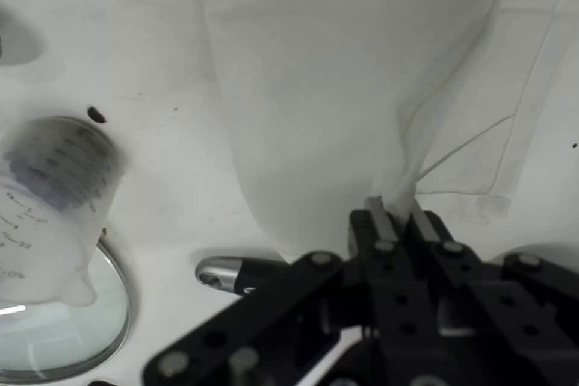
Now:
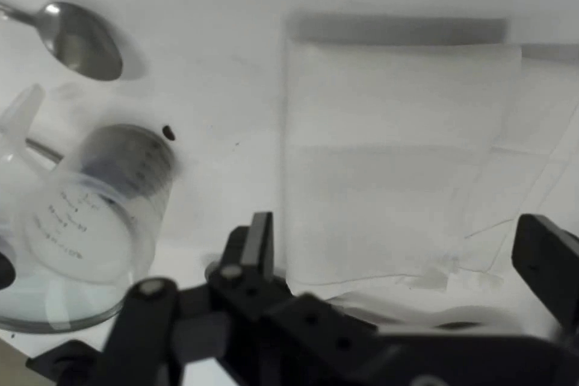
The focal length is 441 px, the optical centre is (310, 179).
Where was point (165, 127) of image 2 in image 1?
[90, 110]
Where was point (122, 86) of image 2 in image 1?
[26, 71]
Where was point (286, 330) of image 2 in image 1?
on the gripper
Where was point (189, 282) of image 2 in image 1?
[185, 289]
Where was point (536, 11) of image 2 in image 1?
out of view
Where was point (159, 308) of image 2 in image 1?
on the gripper
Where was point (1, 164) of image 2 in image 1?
out of view
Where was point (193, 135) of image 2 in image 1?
[123, 110]
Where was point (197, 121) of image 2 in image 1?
[120, 92]
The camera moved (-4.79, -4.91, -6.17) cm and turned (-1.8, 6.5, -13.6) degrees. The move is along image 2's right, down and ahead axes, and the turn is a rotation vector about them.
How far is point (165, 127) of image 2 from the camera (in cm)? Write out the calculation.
Same point in image 1: (90, 110)
Lens distortion: small
With the camera's turn undone = (90, 110) rotated by (1.8, -6.5, 13.6) degrees = (48, 31)
Shift in x = 48 − 165 = -117 px
Pixels from centre = 48 − 310 = -262 px
Depth = (focal length × move right − pixels from centre × move ahead) ÷ shift = (441 × (-4.79) − (-262) × (-6.17)) ÷ (-117) = (-2112.39 − 1616.54) ÷ (-117) = -3728.93 ÷ (-117) = 31.9 cm
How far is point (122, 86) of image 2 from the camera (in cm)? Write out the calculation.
Same point in image 1: (26, 71)
Lens distortion: small
With the camera's turn undone = (26, 71) rotated by (1.8, -6.5, 13.6) degrees = (-14, -30)
Shift in x = -14 − 122 = -136 px
Pixels from centre = -14 − 310 = -324 px
Depth = (focal length × move right − pixels from centre × move ahead) ÷ shift = (441 × (-4.79) − (-324) × (-6.17)) ÷ (-136) = (-2112.39 − 1999.08) ÷ (-136) = -4111.47 ÷ (-136) = 30.2 cm
